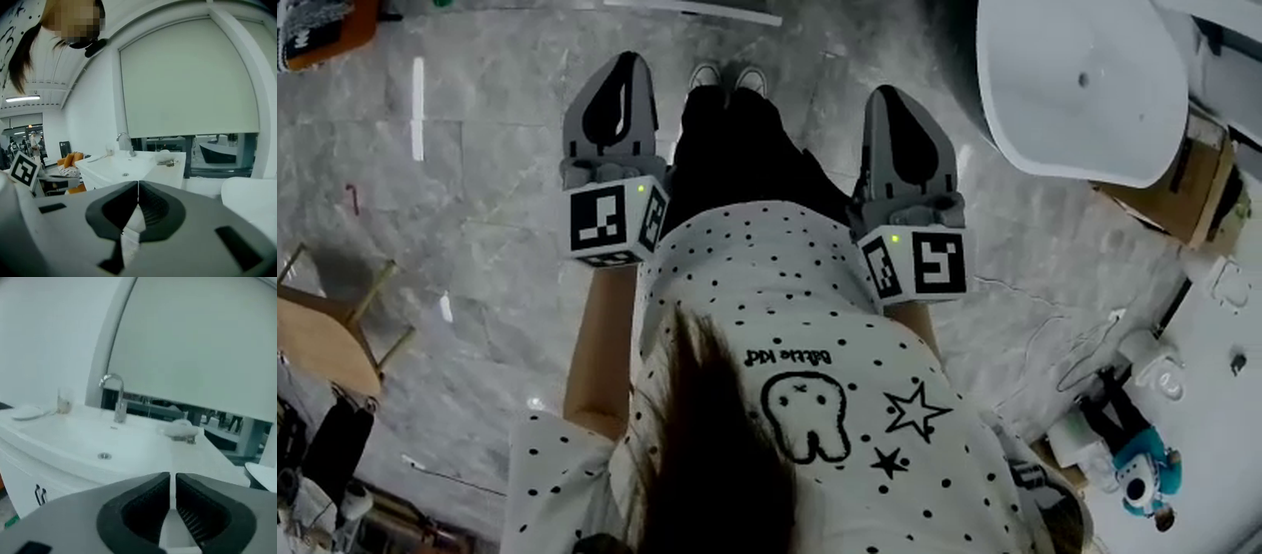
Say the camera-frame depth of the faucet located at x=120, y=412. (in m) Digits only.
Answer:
0.677
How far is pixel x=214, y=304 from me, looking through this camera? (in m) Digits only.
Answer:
0.679
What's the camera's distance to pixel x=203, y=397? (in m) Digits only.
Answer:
0.826
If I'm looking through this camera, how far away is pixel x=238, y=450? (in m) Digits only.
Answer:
1.203
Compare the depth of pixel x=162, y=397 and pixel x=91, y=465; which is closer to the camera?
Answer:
pixel x=91, y=465
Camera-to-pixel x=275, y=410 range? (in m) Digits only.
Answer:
0.694
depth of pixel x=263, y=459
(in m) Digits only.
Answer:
0.779
